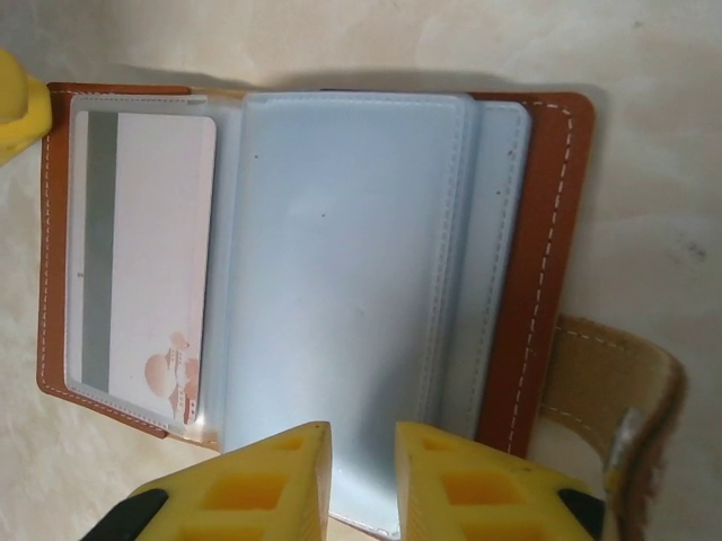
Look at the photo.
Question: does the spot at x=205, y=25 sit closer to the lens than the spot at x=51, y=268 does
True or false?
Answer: True.

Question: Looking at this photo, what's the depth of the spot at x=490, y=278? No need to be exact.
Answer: About 86mm.

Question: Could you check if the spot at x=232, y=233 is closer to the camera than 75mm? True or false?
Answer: False.

